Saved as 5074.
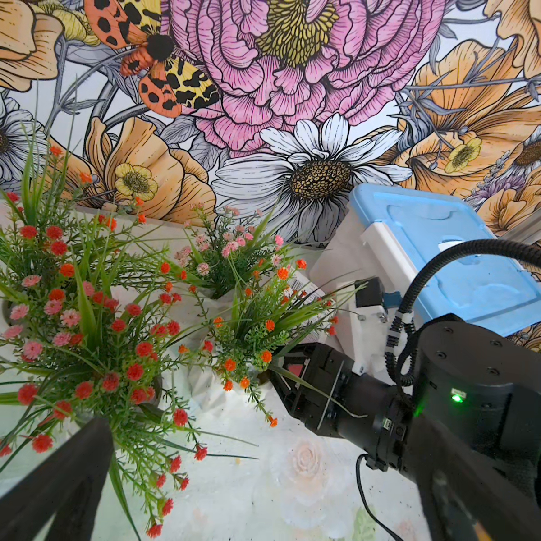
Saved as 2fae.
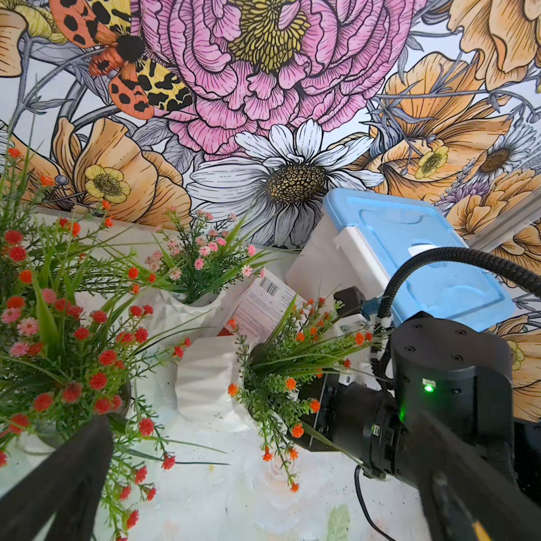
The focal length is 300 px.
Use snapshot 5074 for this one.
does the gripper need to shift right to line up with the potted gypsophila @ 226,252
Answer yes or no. No
